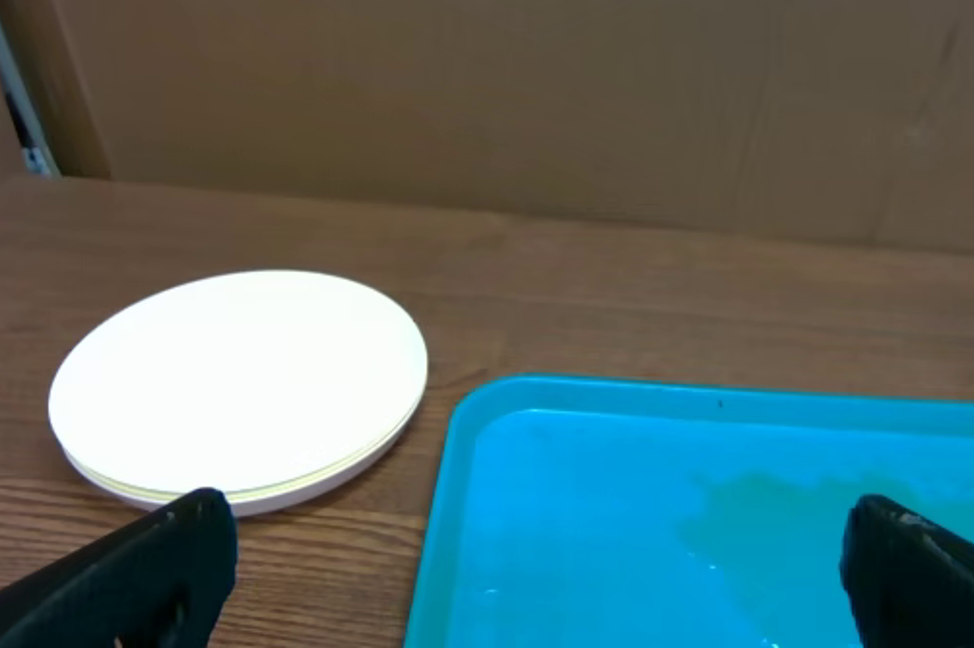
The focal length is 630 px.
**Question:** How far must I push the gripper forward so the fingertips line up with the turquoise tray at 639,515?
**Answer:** I'd say 15.7 cm.

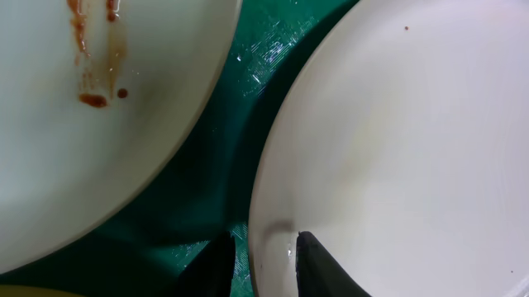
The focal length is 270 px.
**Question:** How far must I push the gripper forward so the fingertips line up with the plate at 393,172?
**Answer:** I'd say 3.2 cm.

